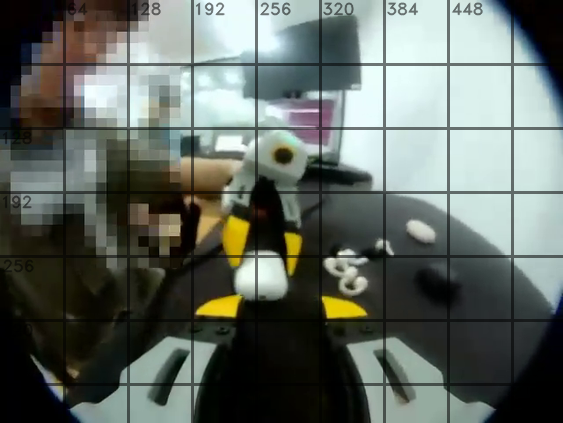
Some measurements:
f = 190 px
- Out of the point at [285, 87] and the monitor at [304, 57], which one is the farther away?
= point at [285, 87]
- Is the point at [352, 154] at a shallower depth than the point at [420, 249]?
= no
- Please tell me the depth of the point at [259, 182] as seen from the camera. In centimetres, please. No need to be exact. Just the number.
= 24
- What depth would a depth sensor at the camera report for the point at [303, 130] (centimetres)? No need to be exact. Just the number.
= 75
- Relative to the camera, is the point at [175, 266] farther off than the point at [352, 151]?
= no
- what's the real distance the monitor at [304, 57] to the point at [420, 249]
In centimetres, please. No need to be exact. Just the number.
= 79
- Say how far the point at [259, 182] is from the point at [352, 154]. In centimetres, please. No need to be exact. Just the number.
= 179
